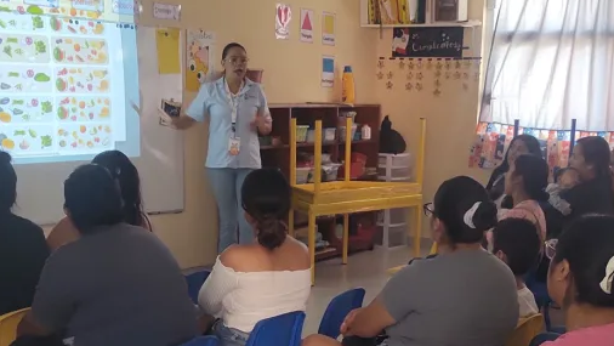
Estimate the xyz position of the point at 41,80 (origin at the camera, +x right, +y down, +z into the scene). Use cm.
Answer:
(-154, -53, 496)

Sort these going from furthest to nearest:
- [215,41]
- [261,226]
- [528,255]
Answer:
[215,41]
[528,255]
[261,226]

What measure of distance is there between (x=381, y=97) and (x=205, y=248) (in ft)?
8.48

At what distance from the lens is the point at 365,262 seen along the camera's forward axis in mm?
6873

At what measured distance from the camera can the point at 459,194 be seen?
2.48 meters

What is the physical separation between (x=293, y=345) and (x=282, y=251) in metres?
0.34

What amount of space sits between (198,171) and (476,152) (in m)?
2.67

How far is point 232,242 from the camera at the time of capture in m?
6.23

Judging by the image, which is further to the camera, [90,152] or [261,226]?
[90,152]

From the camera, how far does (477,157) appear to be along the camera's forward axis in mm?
7574

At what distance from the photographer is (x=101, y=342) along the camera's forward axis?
2.53 m

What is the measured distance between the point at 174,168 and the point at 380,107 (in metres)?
2.40

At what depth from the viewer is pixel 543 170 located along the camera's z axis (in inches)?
166

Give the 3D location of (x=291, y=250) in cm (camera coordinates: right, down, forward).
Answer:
(-5, 27, 299)

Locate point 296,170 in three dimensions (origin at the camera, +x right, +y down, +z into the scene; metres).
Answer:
(-0.08, -0.01, 6.76)

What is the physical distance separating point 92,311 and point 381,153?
535cm

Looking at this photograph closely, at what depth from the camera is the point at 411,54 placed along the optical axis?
7.83 meters

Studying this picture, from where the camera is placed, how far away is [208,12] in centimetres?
613

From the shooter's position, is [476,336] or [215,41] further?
[215,41]

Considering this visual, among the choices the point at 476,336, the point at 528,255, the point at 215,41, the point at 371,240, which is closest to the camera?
the point at 476,336

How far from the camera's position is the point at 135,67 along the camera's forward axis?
5.59m

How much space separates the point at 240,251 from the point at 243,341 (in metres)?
0.31

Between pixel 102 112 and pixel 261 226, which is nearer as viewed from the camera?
pixel 261 226
